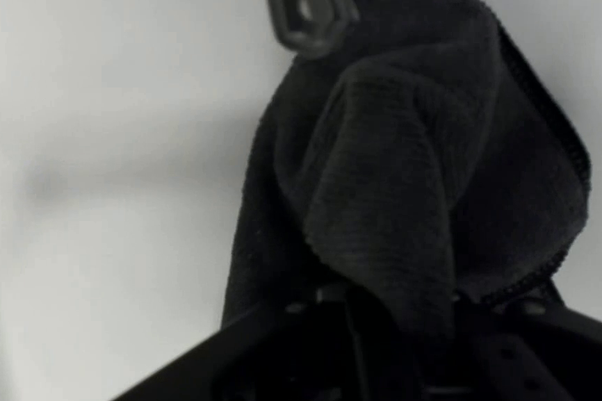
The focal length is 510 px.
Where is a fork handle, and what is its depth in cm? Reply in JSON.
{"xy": [313, 10], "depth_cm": 11.6}
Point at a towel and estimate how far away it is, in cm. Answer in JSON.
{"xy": [384, 194], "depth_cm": 11.5}
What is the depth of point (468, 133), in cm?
12.4
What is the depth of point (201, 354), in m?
0.10
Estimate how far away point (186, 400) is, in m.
0.09
